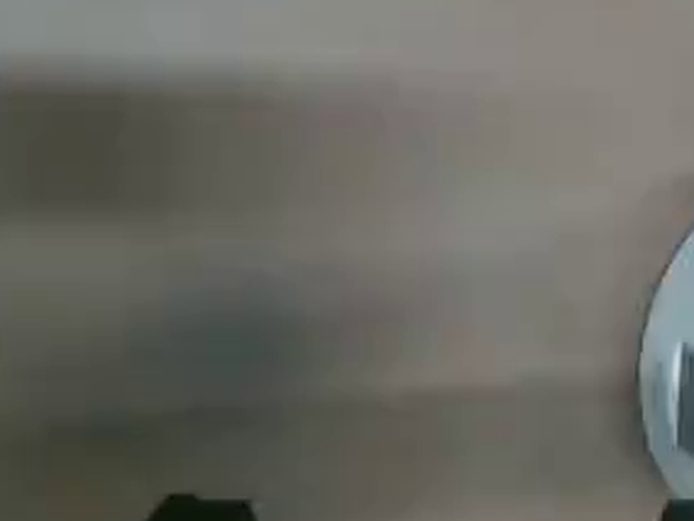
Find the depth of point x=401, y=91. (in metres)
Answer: 0.223 m
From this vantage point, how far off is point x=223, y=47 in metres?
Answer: 0.213 m
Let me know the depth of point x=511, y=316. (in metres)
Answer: 0.241 m
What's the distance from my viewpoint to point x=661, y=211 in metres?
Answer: 0.244 m
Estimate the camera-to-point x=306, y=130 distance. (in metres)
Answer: 0.220 m
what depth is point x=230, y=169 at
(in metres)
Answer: 0.219 m
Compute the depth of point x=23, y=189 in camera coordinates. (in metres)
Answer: 0.211 m
